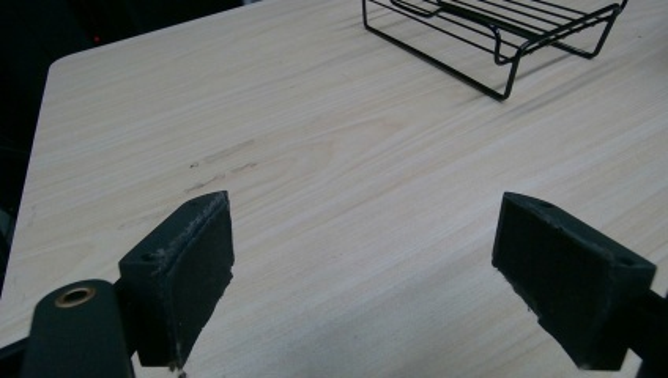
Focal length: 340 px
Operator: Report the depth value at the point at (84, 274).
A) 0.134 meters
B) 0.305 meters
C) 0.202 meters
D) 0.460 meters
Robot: C)
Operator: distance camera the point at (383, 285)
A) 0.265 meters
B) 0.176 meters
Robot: B)
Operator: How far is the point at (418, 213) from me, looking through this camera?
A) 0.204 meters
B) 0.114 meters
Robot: A)
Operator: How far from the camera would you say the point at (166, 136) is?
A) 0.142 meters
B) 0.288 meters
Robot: B)
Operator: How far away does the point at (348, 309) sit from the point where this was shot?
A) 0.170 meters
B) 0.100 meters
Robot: A)
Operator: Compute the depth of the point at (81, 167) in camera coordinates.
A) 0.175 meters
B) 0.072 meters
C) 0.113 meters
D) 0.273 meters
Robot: D)
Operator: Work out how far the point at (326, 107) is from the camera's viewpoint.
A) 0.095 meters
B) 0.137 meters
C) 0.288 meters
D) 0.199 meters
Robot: C)
